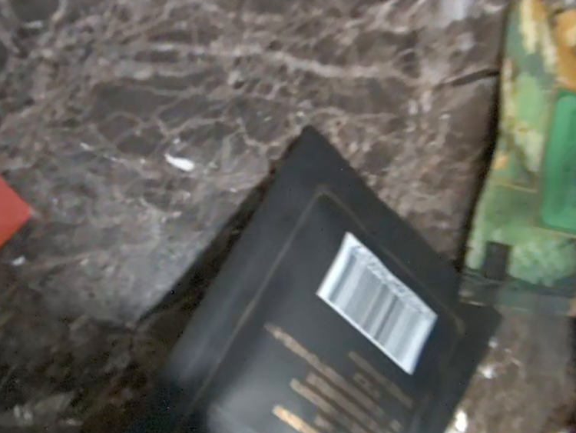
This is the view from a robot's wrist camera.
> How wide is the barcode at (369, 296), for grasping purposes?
approx. 1.6 cm
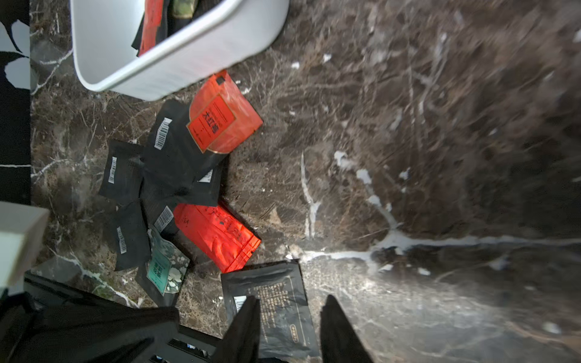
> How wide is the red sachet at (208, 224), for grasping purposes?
approx. 4.9 cm
